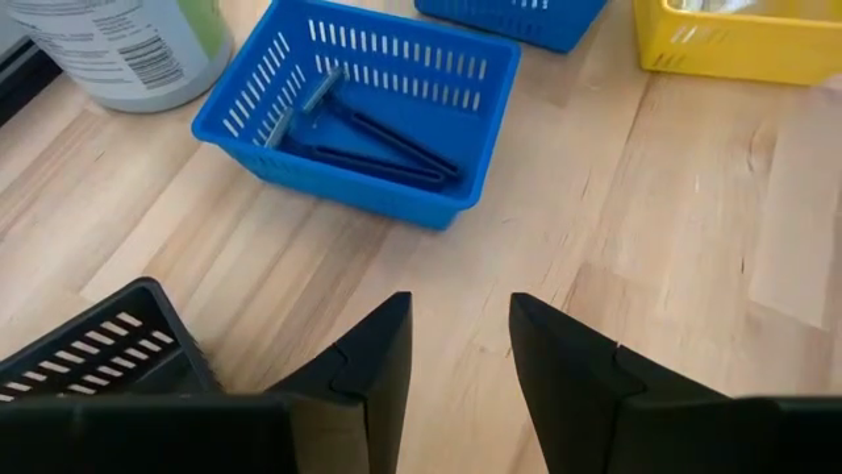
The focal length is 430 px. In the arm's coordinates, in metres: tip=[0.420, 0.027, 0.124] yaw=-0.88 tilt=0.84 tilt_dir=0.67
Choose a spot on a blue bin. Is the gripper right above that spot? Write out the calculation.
Blue bin: at (428, 80)
Where the gripper would land: (438, 393)
Offset right in the image ~ -0.006 m
Offset up in the image ~ 0.189 m
Image right, in the arm's axes = (cos(yaw), sin(yaw)) = (cos(-0.88), sin(-0.88)) = (0.637, -0.771)
Image up, in the arm's axes = (-sin(yaw), cos(yaw)) = (0.771, 0.637)
Move = offset right * image right + offset up * image up = -0.006 * (0.637, -0.771) + 0.189 * (0.771, 0.637) = (0.142, 0.125) m
Target = tip + move = (0.420, 0.027) + (0.142, 0.125) = (0.562, 0.152) m
Length of the move = sqrt(0.142**2 + 0.125**2) = 0.189 m
Lined up (within 0.02 m)? 0.189 >= 0.02, so no
